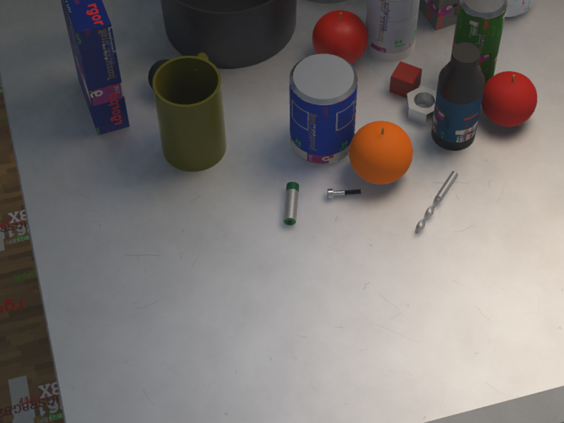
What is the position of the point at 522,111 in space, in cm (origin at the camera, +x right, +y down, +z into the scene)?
(27.1, -11.3, 134.1)

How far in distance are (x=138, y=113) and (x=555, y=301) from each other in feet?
1.725

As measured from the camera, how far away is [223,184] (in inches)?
52.61

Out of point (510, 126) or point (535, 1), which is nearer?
point (510, 126)

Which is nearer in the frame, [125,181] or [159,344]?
[159,344]

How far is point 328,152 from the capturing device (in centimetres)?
133.1

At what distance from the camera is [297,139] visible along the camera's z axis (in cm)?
133.4

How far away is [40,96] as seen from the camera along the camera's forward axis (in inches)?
55.82

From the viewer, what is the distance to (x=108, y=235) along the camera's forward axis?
1.297m

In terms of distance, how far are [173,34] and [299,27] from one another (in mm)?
160

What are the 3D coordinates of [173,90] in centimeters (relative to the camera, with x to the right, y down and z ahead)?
(-12.2, -13.6, 133.2)

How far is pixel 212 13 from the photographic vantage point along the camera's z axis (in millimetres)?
1362

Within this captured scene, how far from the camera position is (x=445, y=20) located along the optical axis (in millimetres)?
1463

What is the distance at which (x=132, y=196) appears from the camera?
52.29 inches

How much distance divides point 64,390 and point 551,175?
58.6 cm

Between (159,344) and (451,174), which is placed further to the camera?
(451,174)

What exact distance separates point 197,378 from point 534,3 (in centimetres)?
66.6
